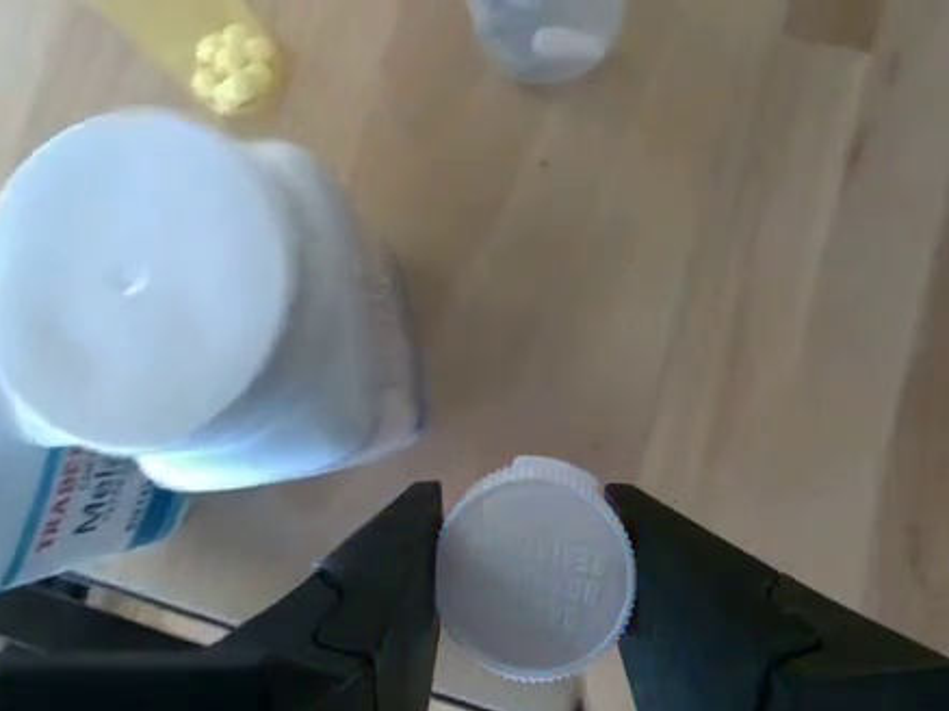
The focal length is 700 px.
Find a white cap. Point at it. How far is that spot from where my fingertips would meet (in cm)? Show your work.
Where the fingertips would meet: at (535, 518), depth ~ 11.0 cm
White cap: at (135, 261), depth ~ 7.9 cm
Ahead = object depth - fingertip depth = 7.9 - 11.0 = -3.1 cm
Right of the fingertips ~ -4.8 cm
Down from the fingertips ~ -3.4 cm
Distance = sqrt(ahead**2 + right**2 + down**2) = sqrt((-3.1)**2 + (-4.8)**2 + (-3.4)**2) = 6.6 cm
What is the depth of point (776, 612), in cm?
6.6
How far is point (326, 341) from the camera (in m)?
0.086
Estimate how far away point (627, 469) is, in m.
0.155
